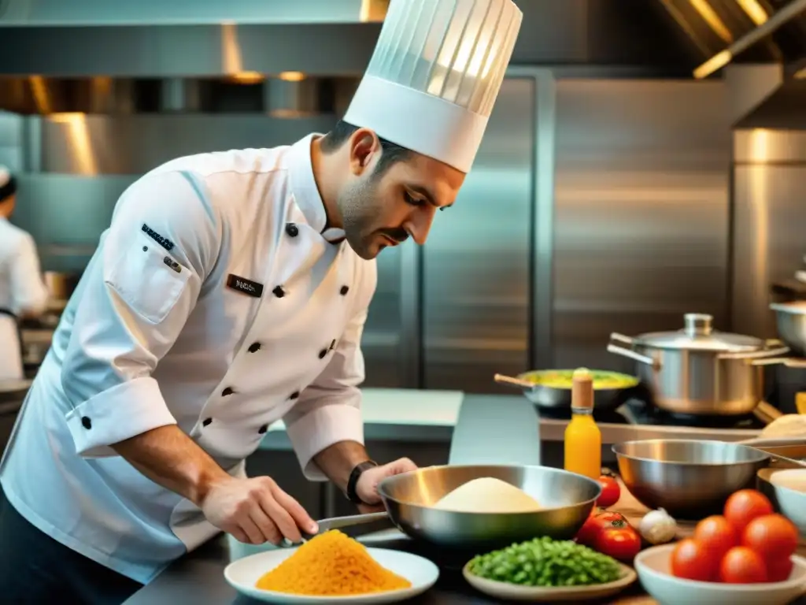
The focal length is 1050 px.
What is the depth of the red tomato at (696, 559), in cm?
124.7
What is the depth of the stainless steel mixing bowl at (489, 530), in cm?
144.1
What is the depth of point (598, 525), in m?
1.507
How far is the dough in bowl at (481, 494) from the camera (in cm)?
144.0
